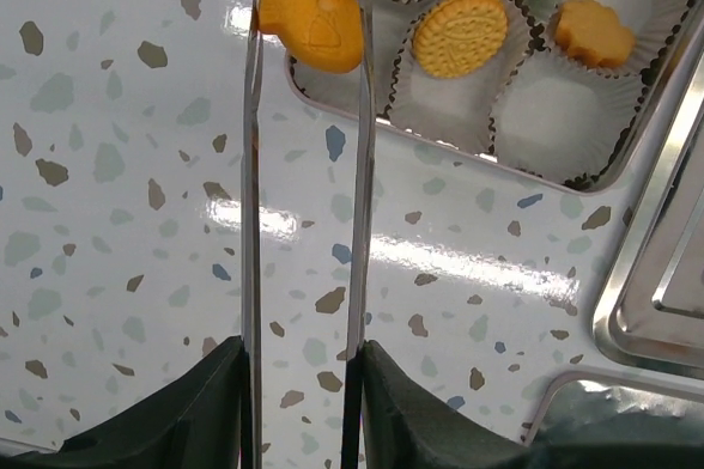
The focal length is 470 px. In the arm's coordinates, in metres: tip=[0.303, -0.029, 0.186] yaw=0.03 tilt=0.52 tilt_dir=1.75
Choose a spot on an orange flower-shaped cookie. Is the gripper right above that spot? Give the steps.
Orange flower-shaped cookie: at (590, 35)
Going straight down, the gripper lands at: (335, 223)
Gap right in the picture ≈ 0.132 m
Gap up in the picture ≈ 0.109 m
Picture right, in the arm's axes = (cos(yaw), sin(yaw)) = (cos(0.03), sin(0.03)) = (1.000, 0.030)
Picture up, in the arm's axes = (-sin(yaw), cos(yaw)) = (-0.030, 1.000)
Move = gap right · picture right + gap up · picture up = 0.132 · (1.000, 0.030) + 0.109 · (-0.030, 1.000) = (0.129, 0.113) m
New position = tip + move = (0.303, -0.029) + (0.129, 0.113) = (0.432, 0.084) m
Length of the move = √(0.129² + 0.113²) = 0.171 m
Lined up (within 0.02 m)? 0.171 ≥ 0.02, so no
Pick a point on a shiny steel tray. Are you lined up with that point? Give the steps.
Shiny steel tray: at (649, 314)
Going straight down, the gripper lands at: (335, 223)
Gap right in the picture ≈ 0.217 m
Gap up in the picture ≈ -0.060 m
Picture right, in the arm's axes = (cos(yaw), sin(yaw)) = (cos(0.03), sin(0.03)) = (1.000, 0.030)
Picture up, in the arm's axes = (-sin(yaw), cos(yaw)) = (-0.030, 1.000)
Move = gap right · picture right + gap up · picture up = 0.217 · (1.000, 0.030) + (-0.060) · (-0.030, 1.000) = (0.219, -0.053) m
New position = tip + move = (0.303, -0.029) + (0.219, -0.053) = (0.522, -0.082) m
Length of the move = √(0.219² + (-0.053)²) = 0.225 m
Lined up (within 0.02 m)? 0.225 ≥ 0.02, so no
